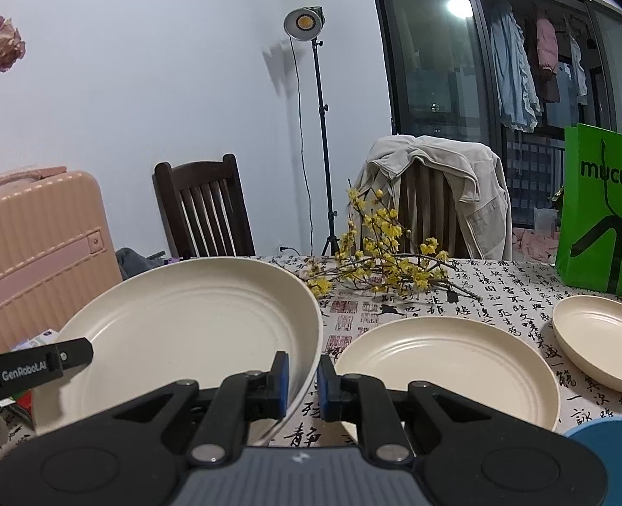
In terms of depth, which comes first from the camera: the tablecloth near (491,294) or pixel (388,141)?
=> the tablecloth near (491,294)
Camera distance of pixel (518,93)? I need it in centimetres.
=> approx. 189.2cm
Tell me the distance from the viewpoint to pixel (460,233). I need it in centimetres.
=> approx. 112.9cm
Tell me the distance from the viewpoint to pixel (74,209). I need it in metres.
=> approx. 0.369m
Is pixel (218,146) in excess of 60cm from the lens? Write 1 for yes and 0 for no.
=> 1
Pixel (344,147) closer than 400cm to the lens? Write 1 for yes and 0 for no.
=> 1
